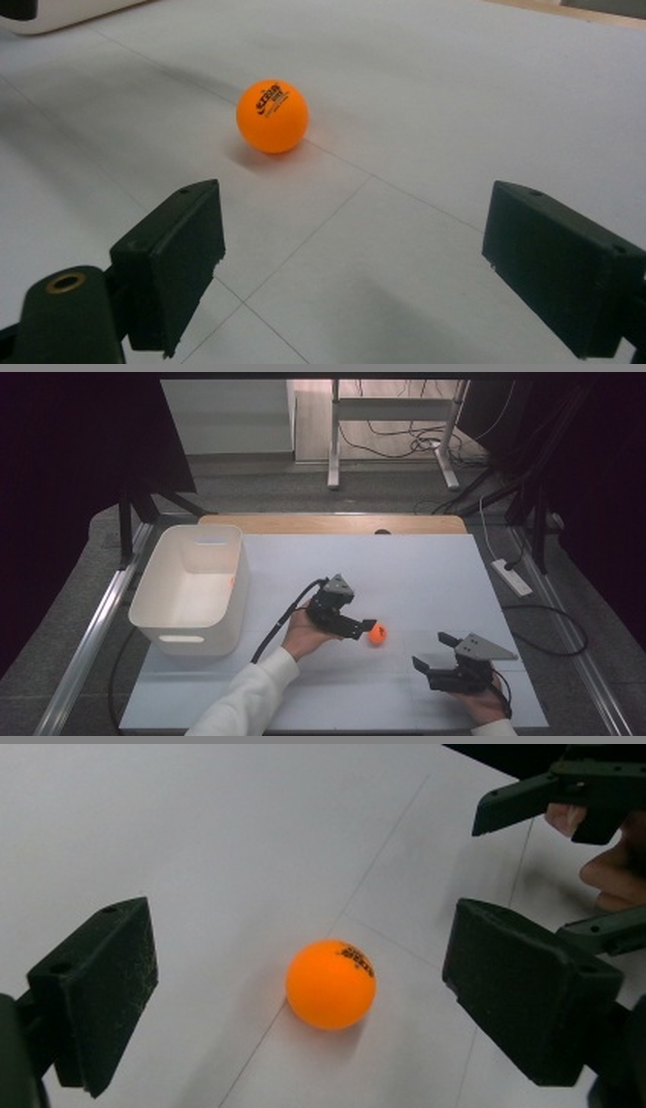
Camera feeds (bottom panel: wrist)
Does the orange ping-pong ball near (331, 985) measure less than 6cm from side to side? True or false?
True
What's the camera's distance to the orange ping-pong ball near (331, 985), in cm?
15.2cm
